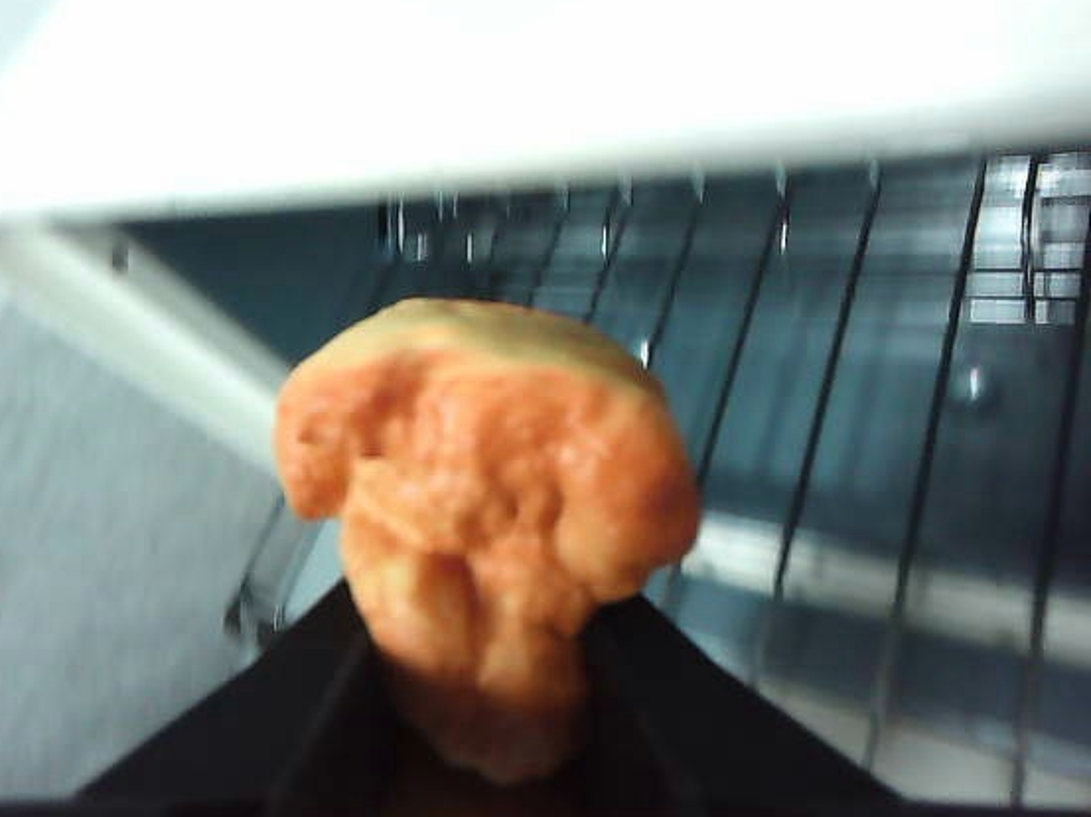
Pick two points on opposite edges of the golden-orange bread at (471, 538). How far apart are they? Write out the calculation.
Real span ≈ 3.6 cm
Opposite edges: (355, 600), (676, 430)
Span in the image = √((676 - 355)² + (600 - 430)²) = 363 px
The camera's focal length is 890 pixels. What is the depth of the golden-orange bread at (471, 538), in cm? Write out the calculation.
Depth = focal length × real span / span in the image = 890 × 3.6 / 363 = 8.8 cm
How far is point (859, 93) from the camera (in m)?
0.08
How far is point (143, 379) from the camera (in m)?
0.28
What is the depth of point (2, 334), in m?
0.71
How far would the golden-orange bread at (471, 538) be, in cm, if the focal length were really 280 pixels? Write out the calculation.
Depth = focal length × real span / span in the image = 280 × 3.6 / 363 = 2.8 cm
